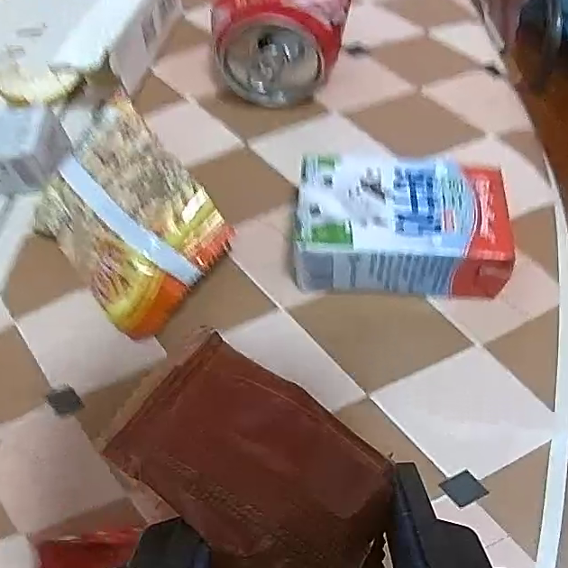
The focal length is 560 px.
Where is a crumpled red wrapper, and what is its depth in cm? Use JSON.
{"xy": [81, 558], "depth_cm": 13.4}
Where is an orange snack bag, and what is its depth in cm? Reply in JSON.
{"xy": [131, 224], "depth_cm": 20.8}
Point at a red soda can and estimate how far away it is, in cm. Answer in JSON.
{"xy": [279, 17], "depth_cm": 23.5}
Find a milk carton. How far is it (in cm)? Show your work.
Pixel: (403, 238)
Edges: (292, 222), (512, 231)
Size in pixels = √((512 − 292)² + (231 − 222)²) = 220 px
True size ≈ 8.6 cm
Distance = focal length × true size / size in pixels = 560 × 8.6 / 220 = 21.9 cm
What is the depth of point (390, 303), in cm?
22.8
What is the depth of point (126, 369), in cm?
22.2
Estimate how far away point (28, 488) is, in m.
0.202
